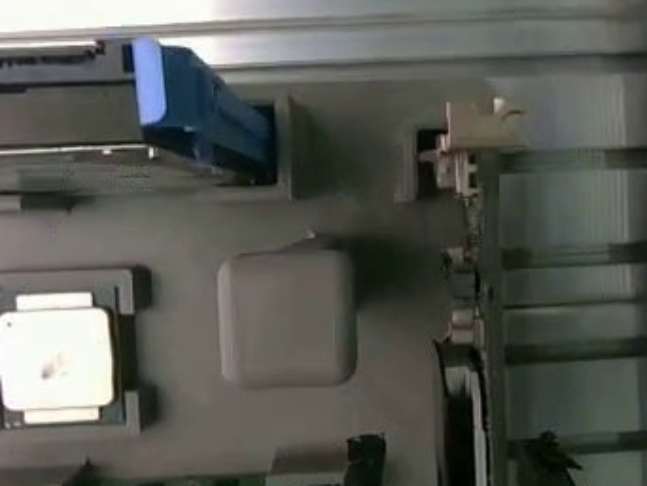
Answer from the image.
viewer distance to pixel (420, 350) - 30.1 centimeters
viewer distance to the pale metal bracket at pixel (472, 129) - 17.7 centimeters
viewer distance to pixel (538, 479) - 12.2 centimeters
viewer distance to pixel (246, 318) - 16.4 centimeters
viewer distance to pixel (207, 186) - 27.3 centimeters
